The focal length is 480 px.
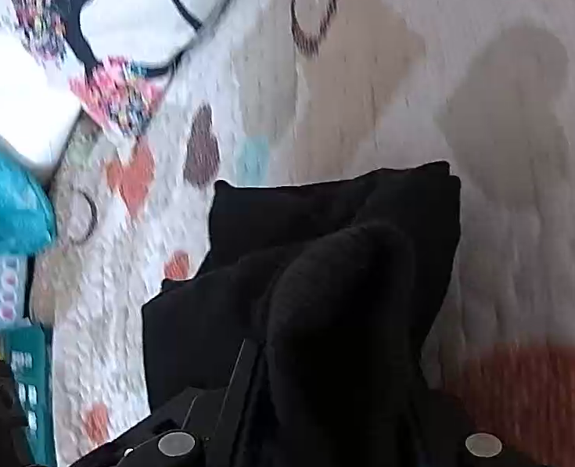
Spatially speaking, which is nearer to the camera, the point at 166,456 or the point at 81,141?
the point at 166,456

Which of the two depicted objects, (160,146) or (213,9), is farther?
(160,146)

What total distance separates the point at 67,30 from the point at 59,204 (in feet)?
1.230

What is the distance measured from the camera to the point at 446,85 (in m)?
0.193

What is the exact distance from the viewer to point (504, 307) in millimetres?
155

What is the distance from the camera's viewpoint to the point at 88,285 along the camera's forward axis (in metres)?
0.596

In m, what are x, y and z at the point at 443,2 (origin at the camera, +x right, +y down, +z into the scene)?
(0.072, -0.109, 0.200)

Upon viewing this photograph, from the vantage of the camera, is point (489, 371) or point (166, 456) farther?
point (489, 371)

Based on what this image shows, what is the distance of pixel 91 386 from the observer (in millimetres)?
568

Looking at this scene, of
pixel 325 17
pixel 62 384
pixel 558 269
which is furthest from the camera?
pixel 62 384

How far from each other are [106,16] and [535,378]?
45.9 centimetres

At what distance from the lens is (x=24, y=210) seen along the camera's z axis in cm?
72.2

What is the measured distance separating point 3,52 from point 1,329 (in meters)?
0.468

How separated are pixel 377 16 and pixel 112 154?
20.54 inches

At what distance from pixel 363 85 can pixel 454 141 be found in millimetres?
75

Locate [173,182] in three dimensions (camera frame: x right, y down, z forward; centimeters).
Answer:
(-11.3, -5.0, 46.6)

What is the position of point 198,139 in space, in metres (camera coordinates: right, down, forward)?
(-0.082, -0.085, 0.428)

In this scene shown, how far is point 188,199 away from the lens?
43.3 cm

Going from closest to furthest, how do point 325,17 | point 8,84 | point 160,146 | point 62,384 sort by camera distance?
point 325,17 < point 160,146 < point 62,384 < point 8,84

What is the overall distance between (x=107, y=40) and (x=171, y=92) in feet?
0.303

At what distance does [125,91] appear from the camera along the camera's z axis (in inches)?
19.43

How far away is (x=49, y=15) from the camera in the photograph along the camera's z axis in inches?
17.10

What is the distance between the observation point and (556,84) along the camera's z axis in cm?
14.8
